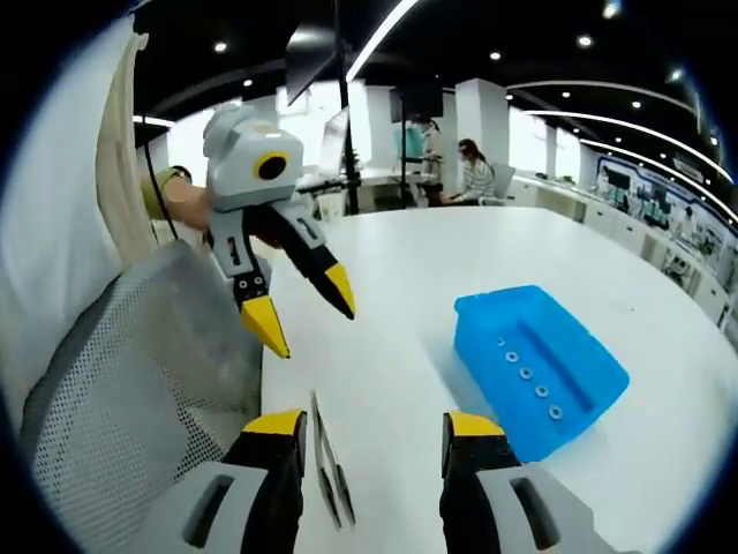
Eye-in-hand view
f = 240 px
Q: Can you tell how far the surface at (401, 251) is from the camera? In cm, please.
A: 47.4 cm.
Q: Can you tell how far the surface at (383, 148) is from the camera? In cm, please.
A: 376.0 cm.
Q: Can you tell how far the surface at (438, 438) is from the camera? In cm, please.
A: 16.6 cm.
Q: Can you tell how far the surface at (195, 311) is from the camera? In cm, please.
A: 20.3 cm.
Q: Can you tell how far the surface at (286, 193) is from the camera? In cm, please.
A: 19.4 cm.
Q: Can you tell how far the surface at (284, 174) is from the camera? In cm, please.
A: 17.0 cm.
